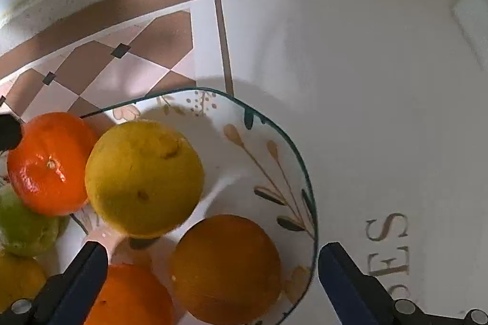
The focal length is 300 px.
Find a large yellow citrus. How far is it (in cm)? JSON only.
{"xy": [144, 177], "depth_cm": 12.5}
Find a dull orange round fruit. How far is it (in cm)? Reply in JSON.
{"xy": [225, 270], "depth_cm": 11.5}
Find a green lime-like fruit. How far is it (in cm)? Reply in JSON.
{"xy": [20, 222], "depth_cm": 16.1}
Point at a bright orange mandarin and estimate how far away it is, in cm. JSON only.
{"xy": [48, 162], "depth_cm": 14.4}
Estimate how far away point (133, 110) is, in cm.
17.4
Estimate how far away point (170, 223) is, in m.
0.136
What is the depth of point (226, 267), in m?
0.116
